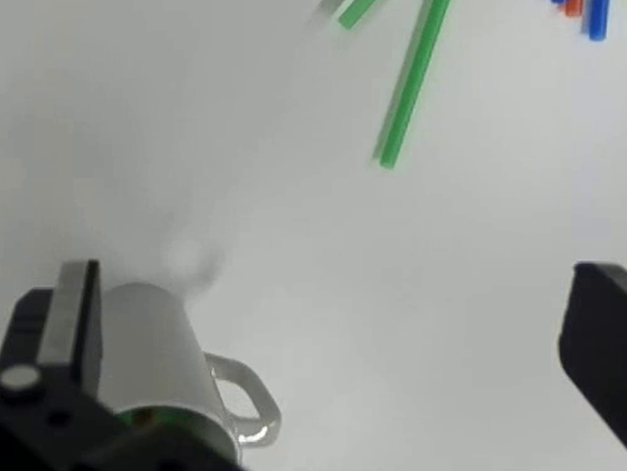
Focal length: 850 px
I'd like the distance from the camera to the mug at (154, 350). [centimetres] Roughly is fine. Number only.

43

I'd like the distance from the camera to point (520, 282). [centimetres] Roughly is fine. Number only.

55

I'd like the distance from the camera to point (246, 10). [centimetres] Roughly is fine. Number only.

41

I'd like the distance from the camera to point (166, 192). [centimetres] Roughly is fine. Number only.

45

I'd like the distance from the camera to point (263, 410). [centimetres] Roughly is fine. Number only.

47

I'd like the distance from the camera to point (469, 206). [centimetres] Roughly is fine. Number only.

51

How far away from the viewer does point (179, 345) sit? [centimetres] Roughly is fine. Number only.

44

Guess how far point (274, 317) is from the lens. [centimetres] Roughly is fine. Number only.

52

